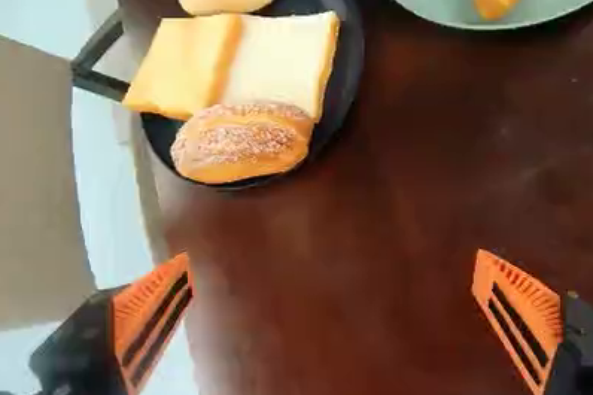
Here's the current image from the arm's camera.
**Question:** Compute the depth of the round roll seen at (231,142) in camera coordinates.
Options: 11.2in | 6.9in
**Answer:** 11.2in

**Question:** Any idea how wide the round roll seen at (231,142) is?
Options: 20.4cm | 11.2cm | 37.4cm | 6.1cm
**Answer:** 6.1cm

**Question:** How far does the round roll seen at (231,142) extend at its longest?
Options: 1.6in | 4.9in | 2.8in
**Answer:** 4.9in

